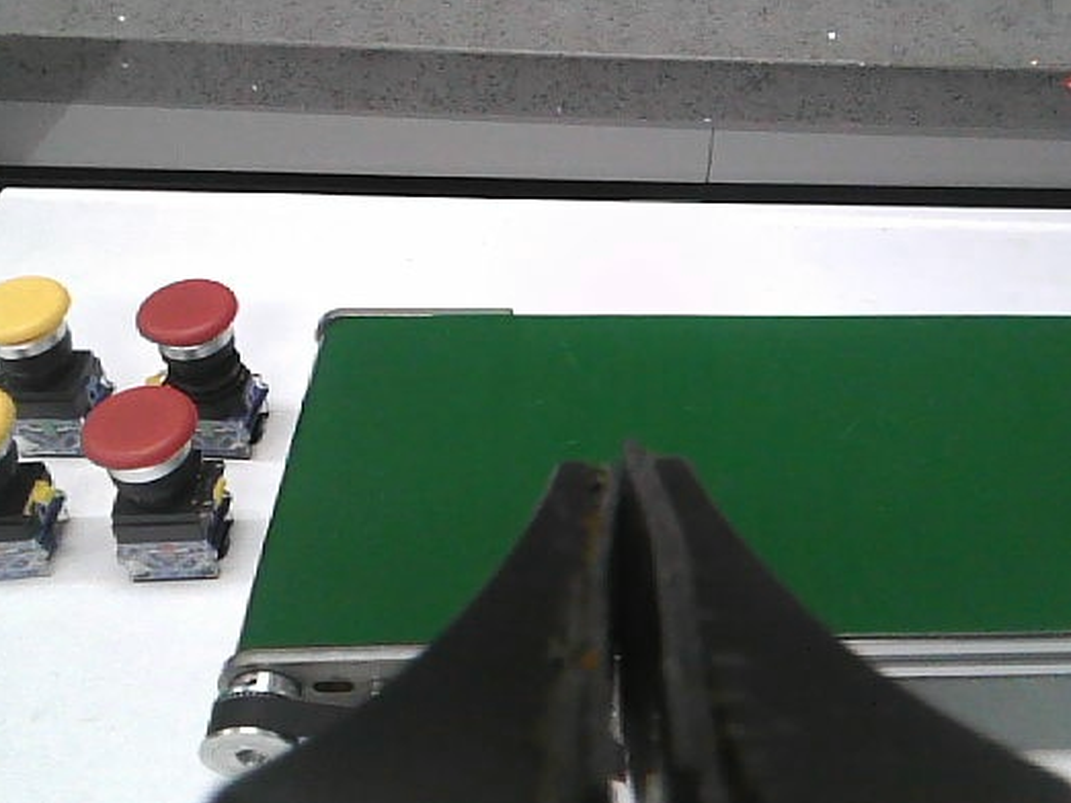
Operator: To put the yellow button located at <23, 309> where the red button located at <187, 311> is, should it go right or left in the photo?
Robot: right
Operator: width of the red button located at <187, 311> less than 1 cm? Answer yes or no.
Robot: no
